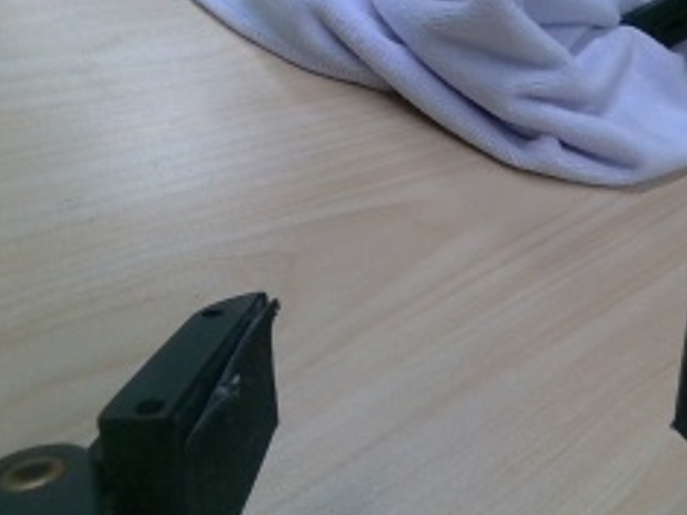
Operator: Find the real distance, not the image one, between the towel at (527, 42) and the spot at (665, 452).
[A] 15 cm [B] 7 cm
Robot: A
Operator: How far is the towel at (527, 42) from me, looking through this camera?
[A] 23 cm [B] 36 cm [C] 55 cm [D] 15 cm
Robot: A
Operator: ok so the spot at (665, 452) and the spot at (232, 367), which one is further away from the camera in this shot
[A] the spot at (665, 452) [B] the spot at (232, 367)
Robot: A
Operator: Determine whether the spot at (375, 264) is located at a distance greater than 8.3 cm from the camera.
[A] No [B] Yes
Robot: B
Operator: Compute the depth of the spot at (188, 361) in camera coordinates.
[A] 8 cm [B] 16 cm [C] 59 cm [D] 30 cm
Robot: A
